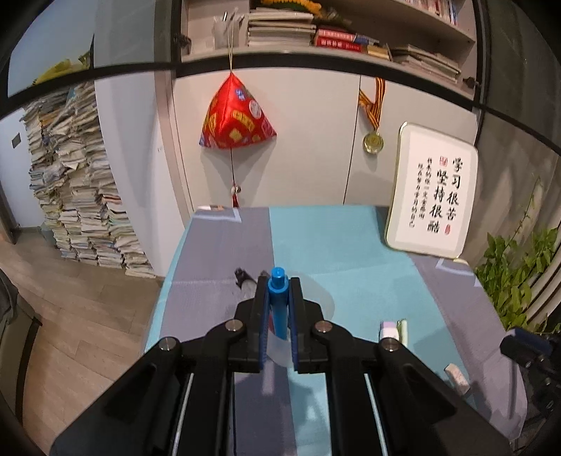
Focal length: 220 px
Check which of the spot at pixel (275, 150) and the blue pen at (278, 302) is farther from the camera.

The spot at pixel (275, 150).

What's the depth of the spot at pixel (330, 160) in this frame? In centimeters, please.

61.2 cm.

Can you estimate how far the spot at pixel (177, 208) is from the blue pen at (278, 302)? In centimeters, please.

61.8 cm.

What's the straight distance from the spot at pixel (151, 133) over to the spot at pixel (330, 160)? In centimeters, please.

52.1 cm.

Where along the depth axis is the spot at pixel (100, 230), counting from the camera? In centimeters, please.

77.8 cm.

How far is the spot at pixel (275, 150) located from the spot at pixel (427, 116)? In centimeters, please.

51.1 cm.

